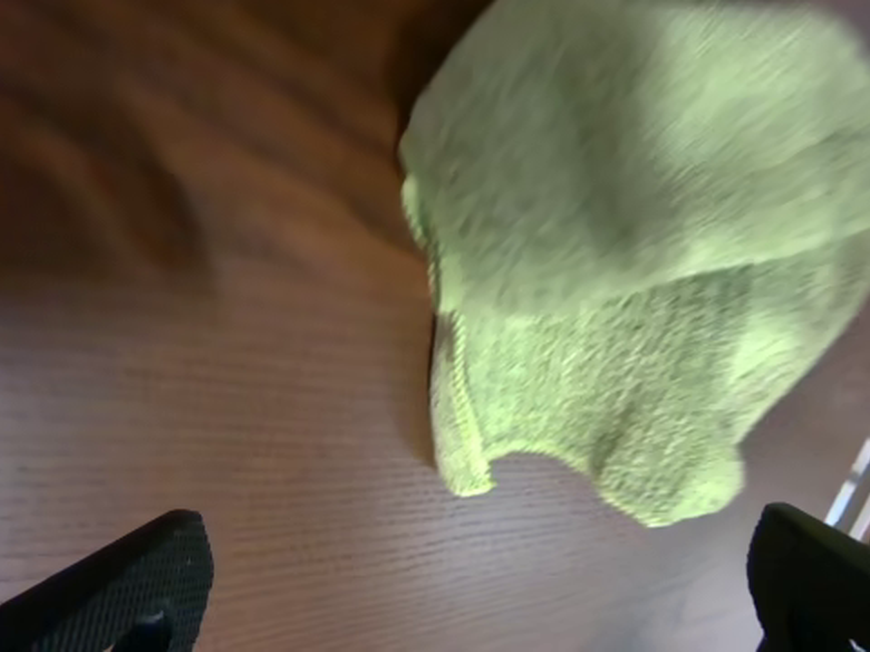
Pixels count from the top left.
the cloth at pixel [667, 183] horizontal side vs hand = Right.
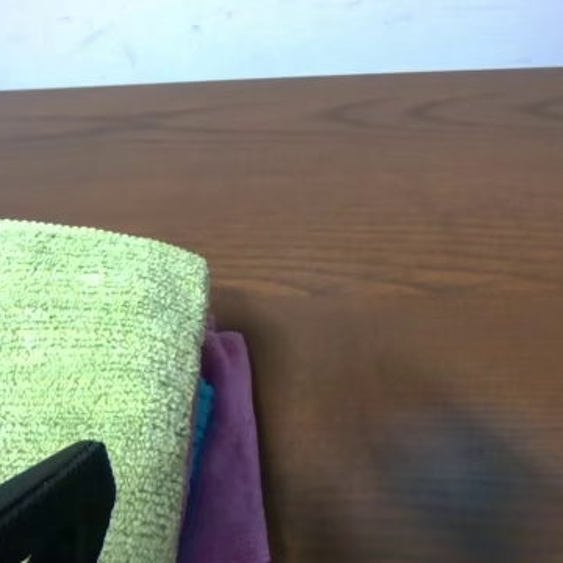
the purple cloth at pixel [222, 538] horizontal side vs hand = Left.
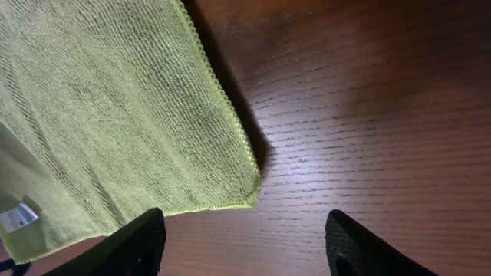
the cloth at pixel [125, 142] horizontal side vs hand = Left.
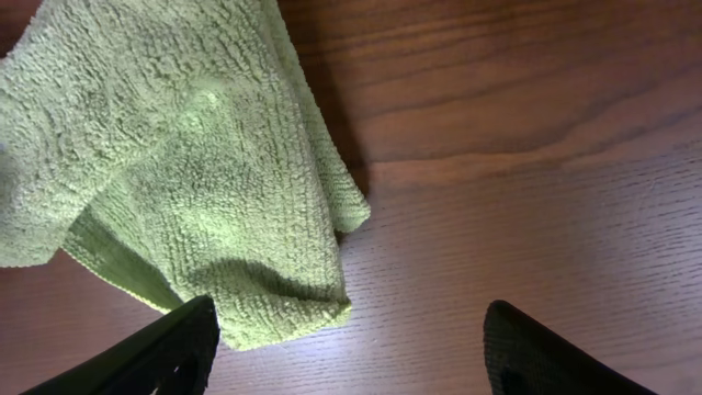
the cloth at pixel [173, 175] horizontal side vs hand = Left.
